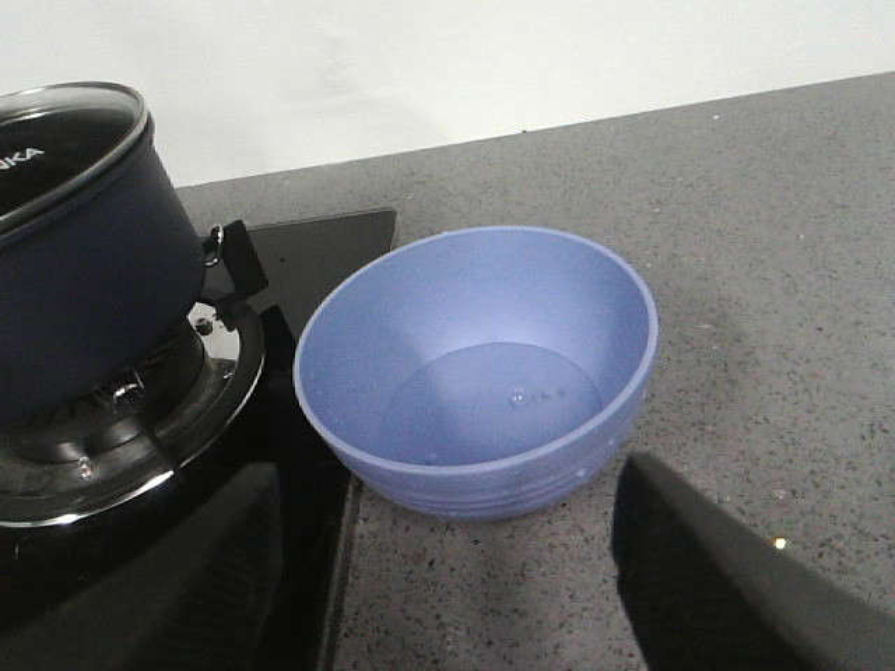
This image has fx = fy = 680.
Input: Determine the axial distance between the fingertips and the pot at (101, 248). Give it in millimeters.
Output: 176mm.
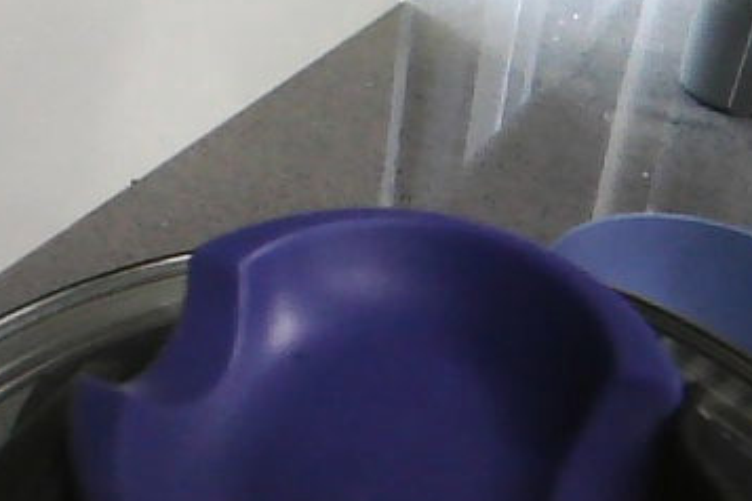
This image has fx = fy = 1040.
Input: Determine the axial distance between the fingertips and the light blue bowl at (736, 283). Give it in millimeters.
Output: 341mm.
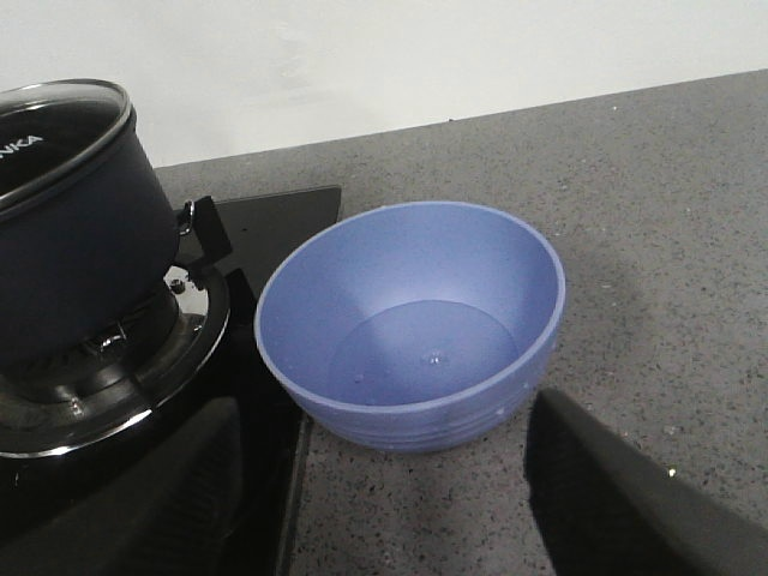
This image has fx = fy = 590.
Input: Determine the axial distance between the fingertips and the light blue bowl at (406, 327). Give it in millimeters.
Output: 220mm.
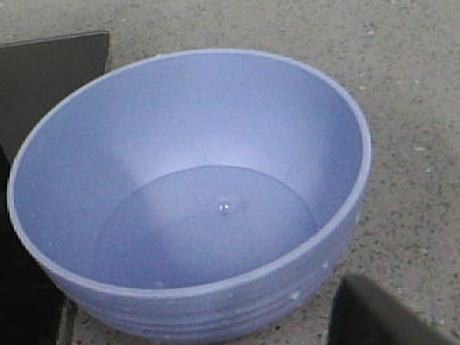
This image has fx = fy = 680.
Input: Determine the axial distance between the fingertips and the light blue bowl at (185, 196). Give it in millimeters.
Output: 218mm.
